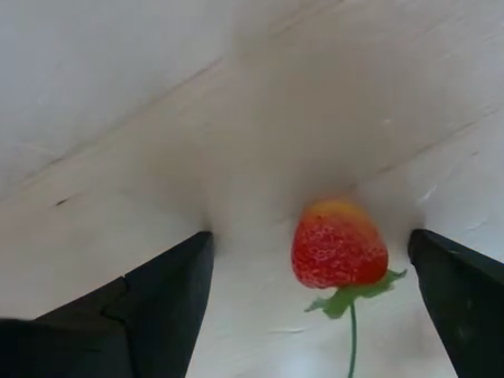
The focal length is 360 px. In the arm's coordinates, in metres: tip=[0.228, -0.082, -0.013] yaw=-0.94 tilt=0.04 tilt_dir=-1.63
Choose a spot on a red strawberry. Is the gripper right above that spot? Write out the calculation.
Red strawberry: at (340, 245)
Going straight down, the gripper lands at: (304, 247)
Offset right in the image ≈ 0.006 m
Offset up in the image ≈ 0.012 m
Image right, in the arm's axes = (cos(yaw), sin(yaw)) = (cos(-0.94), sin(-0.94)) = (0.590, -0.808)
Image up, in the arm's axes = (-sin(yaw), cos(yaw)) = (0.808, 0.590)
Move = offset right × image right + offset up × image up = 0.006 × (0.590, -0.808) + 0.012 × (0.808, 0.590) = (0.013, 0.002) m
New position = tip + move = (0.228, -0.082) + (0.013, 0.002) = (0.241, -0.080) m
Length of the move = √(0.013² + 0.002²) = 0.013 m
Lined up (within 0.02 m)? 0.013 < 0.02, so yes
